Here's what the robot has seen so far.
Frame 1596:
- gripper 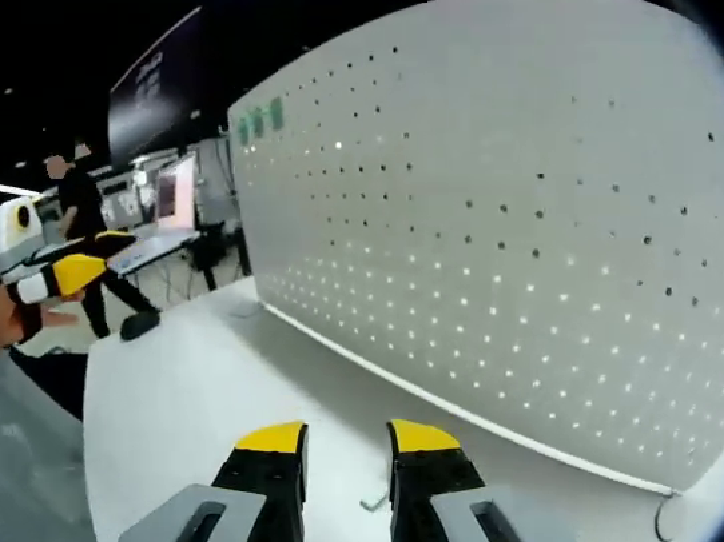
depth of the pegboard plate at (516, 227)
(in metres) ~0.167 meters.
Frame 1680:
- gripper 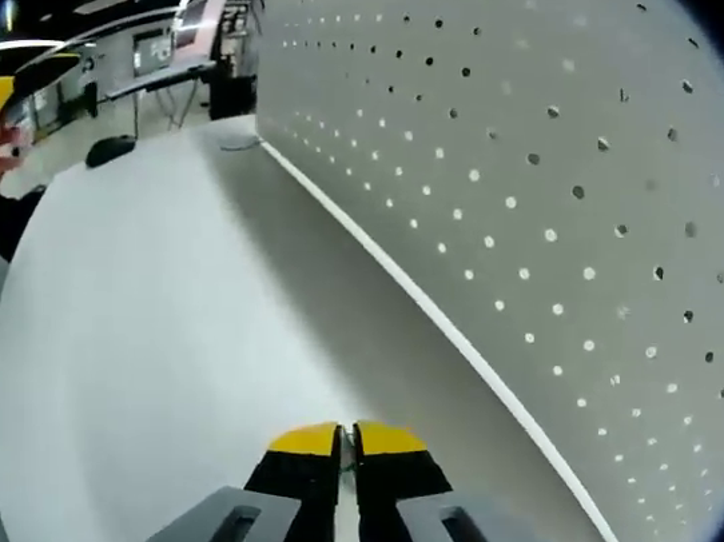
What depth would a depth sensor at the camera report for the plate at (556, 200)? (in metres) ~0.103 meters.
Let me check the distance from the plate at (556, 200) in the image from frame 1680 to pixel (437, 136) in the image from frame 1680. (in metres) ~0.075 meters.
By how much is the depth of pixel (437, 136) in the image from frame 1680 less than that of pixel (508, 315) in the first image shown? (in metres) 0.044 meters.
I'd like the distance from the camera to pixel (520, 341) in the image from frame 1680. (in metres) ~0.139 meters.
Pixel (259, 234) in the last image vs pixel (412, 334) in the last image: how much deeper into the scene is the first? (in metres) ~0.041 meters.
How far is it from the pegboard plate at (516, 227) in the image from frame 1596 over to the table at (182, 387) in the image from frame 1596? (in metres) ~0.404 meters.
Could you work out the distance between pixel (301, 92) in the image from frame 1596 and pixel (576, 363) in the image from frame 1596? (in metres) ~0.357 meters.
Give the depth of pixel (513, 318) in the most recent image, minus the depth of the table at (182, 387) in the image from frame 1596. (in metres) -0.154 meters.
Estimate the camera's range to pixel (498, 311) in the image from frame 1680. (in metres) ~0.147 meters.
